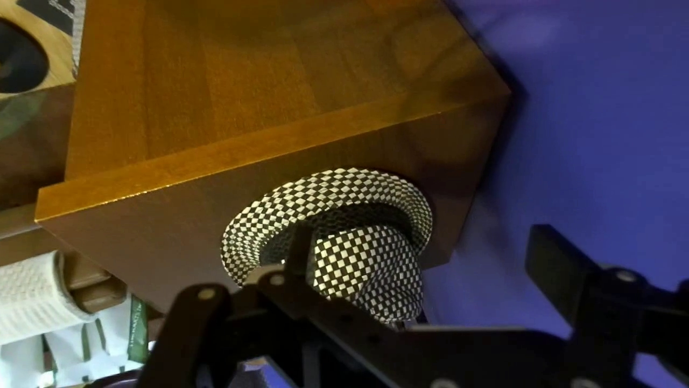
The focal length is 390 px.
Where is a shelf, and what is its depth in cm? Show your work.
Location: (269, 80)
Edge pixels: (67, 156), (488, 156)
Size in the image = 488 - 67 = 421 px
Actual size ≈ 40.4 cm
Distance from the camera = focal length × actual size / size in the image = 390 × 40.4 / 421 = 37.4 cm
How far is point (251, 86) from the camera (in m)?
0.38
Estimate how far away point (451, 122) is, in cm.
36.7
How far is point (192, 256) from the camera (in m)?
0.40
